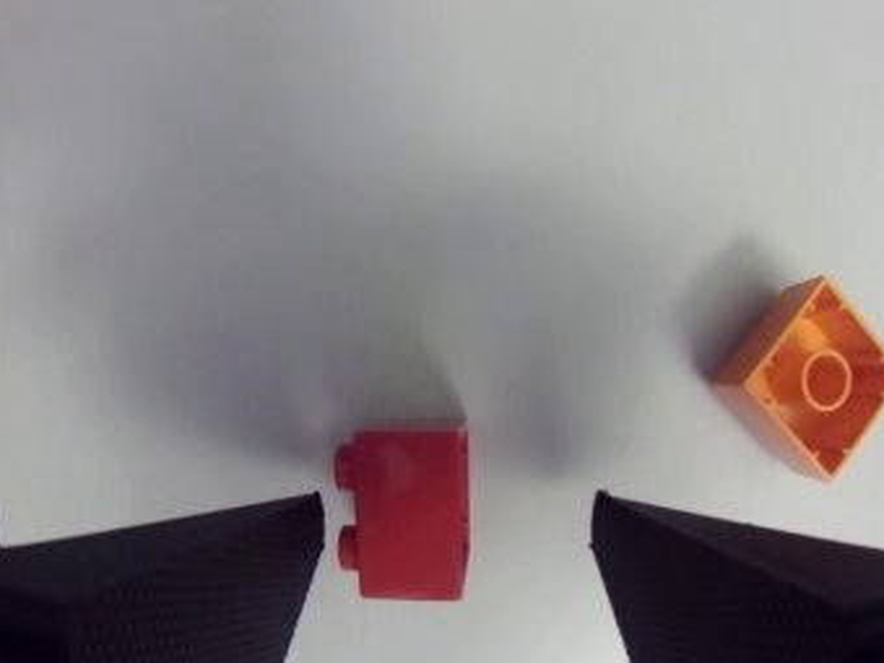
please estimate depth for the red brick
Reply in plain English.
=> 10.2 cm from the camera.
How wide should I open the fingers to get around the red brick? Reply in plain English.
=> 2.1 cm wide.
